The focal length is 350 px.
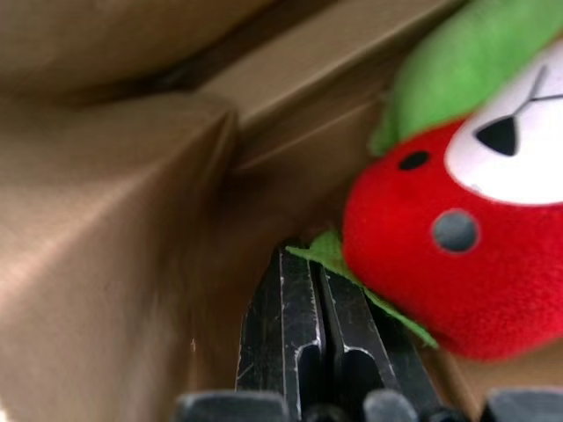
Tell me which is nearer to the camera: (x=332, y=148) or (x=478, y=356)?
(x=478, y=356)

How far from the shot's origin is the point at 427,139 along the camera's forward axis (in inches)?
2.81

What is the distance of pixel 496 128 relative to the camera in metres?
0.067

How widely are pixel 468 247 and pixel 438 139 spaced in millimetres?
22

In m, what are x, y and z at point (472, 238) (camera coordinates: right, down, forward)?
(0.034, 0.005, 0.061)

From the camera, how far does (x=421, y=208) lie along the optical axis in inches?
2.43

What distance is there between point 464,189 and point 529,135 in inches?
0.57

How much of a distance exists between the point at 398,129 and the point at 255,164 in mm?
44

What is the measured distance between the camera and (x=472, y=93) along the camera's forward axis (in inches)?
3.32

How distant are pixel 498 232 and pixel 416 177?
1.7 centimetres

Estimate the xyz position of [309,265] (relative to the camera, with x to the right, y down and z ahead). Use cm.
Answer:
(0.7, 1.2, 7.4)

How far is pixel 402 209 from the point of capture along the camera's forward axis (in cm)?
6.4

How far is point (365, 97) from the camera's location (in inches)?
3.99

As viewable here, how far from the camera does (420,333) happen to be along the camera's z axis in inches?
2.54

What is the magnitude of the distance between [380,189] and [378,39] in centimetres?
4.9

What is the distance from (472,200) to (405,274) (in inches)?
0.71

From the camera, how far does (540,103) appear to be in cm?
6.3

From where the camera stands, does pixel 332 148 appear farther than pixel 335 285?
Yes

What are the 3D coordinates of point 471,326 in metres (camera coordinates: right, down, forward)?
(0.035, 0.021, 0.062)

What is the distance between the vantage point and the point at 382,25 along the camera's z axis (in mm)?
93
